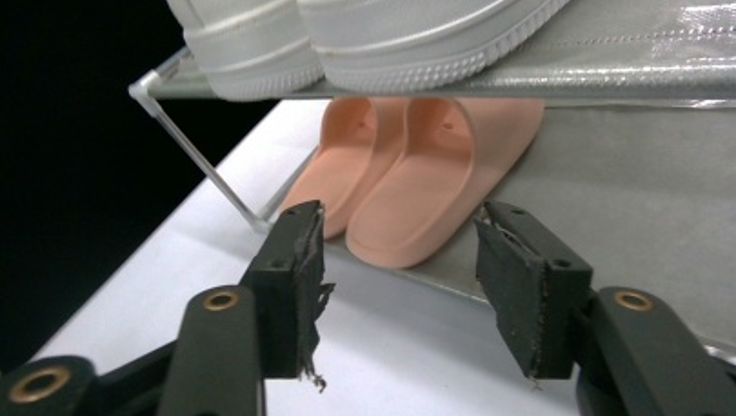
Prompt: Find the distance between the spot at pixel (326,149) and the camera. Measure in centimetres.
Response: 44.8

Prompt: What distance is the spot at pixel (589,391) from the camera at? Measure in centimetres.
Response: 6.8

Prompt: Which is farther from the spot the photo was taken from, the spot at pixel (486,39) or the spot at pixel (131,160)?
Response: spot at pixel (131,160)

